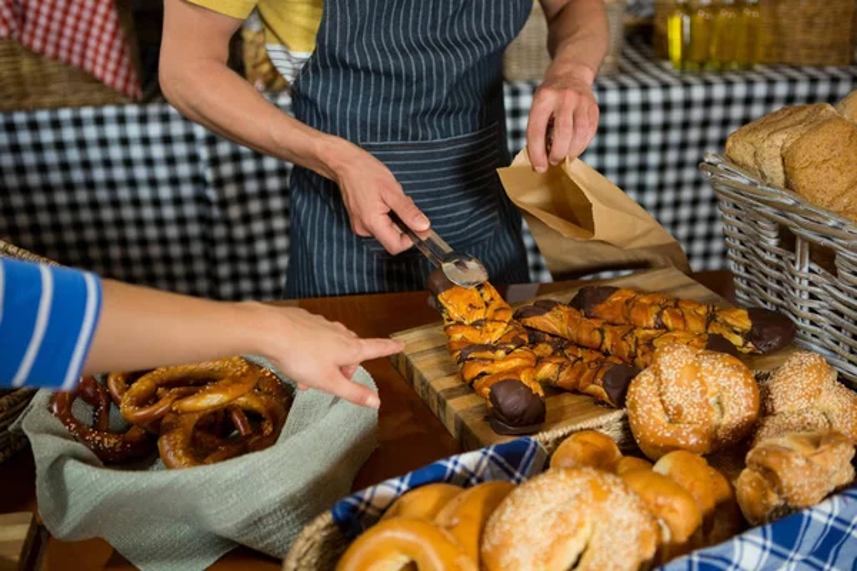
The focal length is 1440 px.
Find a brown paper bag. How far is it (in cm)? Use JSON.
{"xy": [587, 221], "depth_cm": 182.7}
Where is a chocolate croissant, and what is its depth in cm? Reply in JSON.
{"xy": [687, 317], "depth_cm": 167.9}
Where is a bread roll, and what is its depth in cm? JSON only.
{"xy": [692, 401], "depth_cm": 138.9}
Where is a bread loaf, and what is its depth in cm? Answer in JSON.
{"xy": [773, 140], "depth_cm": 169.2}
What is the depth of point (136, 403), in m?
1.474
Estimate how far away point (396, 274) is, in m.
1.996
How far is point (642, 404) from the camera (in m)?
1.390
